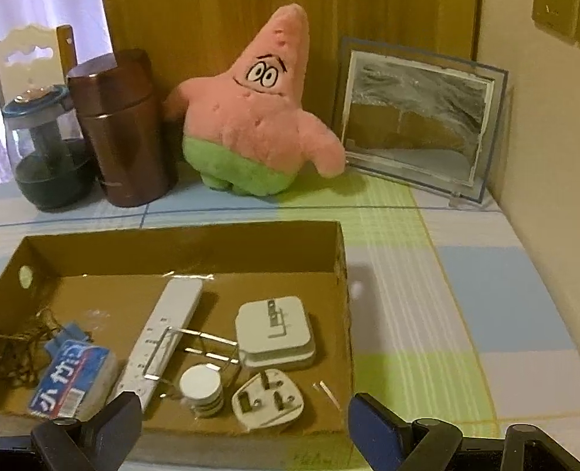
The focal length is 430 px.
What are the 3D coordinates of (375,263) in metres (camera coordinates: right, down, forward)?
(0.090, 0.028, 0.457)

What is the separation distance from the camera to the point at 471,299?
413 millimetres

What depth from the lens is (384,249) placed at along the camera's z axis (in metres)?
0.472

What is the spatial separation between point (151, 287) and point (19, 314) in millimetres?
146

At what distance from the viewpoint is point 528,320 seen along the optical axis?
0.387 metres

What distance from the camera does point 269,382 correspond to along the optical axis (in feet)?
1.054

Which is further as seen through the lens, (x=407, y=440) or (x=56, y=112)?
(x=56, y=112)

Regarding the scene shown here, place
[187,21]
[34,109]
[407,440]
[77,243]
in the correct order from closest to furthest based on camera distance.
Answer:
[407,440], [77,243], [34,109], [187,21]

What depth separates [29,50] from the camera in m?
1.043

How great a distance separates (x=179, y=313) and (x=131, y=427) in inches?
10.86

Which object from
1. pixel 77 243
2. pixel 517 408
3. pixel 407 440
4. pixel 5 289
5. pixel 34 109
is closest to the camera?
pixel 407 440

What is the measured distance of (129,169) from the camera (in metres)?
0.532

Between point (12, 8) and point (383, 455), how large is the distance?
5.377ft

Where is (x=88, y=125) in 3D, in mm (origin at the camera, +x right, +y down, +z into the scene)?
(-245, -144, 497)

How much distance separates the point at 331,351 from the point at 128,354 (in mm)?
182

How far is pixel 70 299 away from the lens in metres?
0.424

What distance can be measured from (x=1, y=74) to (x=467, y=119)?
133.3 centimetres

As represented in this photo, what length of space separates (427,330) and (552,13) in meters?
0.355

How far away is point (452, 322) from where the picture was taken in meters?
0.391

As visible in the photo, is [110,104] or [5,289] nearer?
[5,289]

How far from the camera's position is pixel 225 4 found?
1.670ft

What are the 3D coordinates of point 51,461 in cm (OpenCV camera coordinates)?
(-4.4, 4.1, 6.5)
